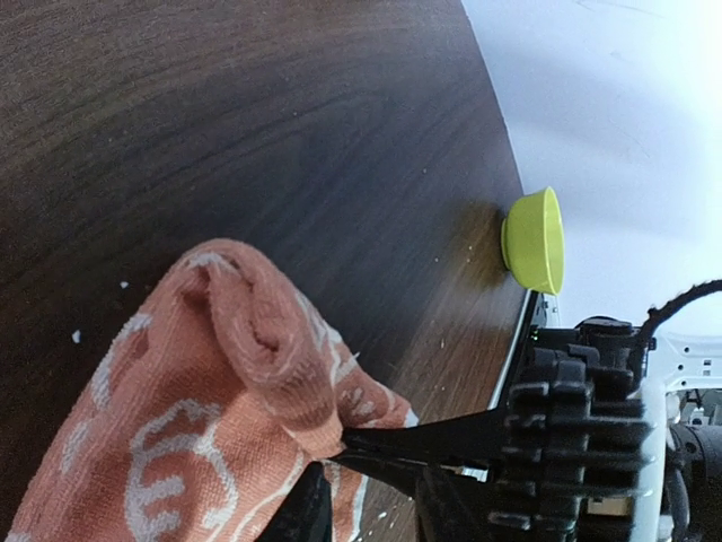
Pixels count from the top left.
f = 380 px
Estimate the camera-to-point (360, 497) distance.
16.1cm
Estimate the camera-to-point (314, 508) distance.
7.0cm
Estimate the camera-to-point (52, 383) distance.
7.7cm
